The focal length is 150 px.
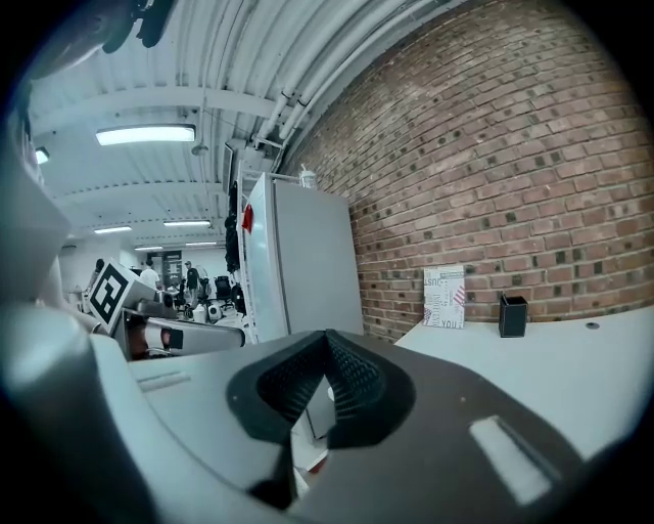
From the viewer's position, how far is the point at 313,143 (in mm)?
1392

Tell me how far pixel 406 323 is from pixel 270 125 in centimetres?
204.7

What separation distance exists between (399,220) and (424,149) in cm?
38.9

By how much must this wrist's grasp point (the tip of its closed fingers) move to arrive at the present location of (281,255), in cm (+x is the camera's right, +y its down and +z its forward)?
(-18.9, -7.0, 55.3)

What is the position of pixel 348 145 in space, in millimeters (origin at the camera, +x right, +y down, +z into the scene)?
(168, -846, 1001)

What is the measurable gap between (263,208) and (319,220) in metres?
0.300

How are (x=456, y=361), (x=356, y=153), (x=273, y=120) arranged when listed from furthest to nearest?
(x=273, y=120), (x=356, y=153), (x=456, y=361)

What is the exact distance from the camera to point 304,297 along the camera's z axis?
2.321 ft

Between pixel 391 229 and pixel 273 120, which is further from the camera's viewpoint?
pixel 273 120

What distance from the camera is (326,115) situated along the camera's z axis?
1.169 meters

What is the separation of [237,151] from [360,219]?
1889 millimetres

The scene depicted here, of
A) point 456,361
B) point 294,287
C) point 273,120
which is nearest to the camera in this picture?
point 456,361

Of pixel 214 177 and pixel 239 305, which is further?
pixel 214 177

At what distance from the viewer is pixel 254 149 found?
1615 mm

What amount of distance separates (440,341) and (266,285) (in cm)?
74.9

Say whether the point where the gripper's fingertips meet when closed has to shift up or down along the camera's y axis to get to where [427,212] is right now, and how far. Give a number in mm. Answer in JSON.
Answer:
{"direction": "up", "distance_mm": 276}

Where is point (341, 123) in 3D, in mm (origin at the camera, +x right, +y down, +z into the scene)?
(126, -1113, 1028)

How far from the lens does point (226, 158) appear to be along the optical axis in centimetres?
171.6

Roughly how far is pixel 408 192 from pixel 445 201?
196mm

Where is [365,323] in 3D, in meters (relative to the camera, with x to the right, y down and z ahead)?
(0.273, 0.453, 1.022)

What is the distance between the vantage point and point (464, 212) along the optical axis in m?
0.511

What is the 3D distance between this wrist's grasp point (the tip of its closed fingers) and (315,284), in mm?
653

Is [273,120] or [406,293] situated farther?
[273,120]

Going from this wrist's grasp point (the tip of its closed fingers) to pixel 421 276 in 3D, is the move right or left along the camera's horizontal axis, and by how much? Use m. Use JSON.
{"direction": "right", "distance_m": 0.480}

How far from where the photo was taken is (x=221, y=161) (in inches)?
81.27

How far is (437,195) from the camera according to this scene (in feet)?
1.951

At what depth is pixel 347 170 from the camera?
1.041 metres
